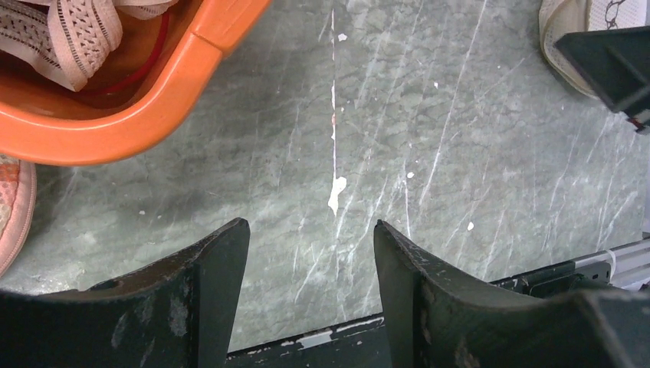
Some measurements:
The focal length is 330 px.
How far should the hand move laterally to line up with the orange bin at (176, 92)?
(1) right by 53 millimetres
(2) left by 53 millimetres
2
Tell me whether the laundry bag at (564, 21) is left or right of the end effector.
(1) right
(2) left
1
The orange bin at (176, 92): still ahead of the fingertips after they advance 14 millimetres in the direction they face?
(1) Yes
(2) No
1
